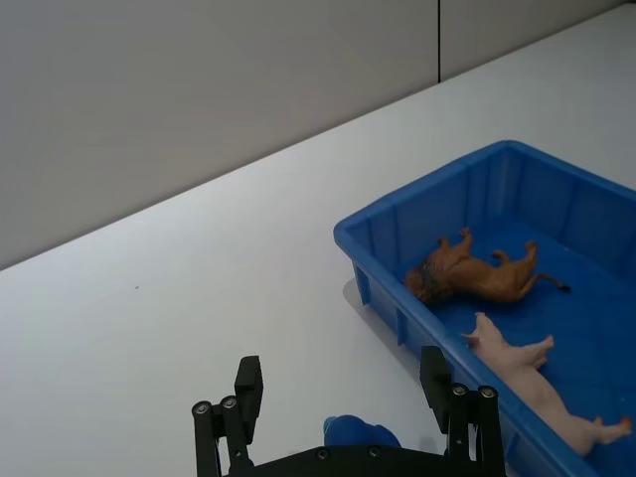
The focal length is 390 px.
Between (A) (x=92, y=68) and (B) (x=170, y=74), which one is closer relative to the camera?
(A) (x=92, y=68)

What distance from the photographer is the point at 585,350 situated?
0.248 meters

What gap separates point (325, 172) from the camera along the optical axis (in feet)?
1.505

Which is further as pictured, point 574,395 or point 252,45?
point 252,45

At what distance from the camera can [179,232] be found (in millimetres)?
413

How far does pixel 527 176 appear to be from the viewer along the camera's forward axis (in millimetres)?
312

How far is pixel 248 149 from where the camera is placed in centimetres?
50.3

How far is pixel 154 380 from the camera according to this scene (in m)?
0.287

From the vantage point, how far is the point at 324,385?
266 mm

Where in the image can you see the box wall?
(374, 284)

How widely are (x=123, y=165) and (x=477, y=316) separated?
0.392 m

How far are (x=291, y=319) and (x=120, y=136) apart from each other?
0.281m

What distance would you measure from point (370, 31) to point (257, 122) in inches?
7.46

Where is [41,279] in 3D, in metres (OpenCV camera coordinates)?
(-0.276, 0.047, 0.385)

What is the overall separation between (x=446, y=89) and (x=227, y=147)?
329 millimetres

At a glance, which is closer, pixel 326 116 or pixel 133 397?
pixel 133 397

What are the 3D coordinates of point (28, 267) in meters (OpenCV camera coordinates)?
(-0.303, 0.037, 0.402)

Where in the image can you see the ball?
[360, 433]

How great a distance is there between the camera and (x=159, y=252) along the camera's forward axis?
39.2cm
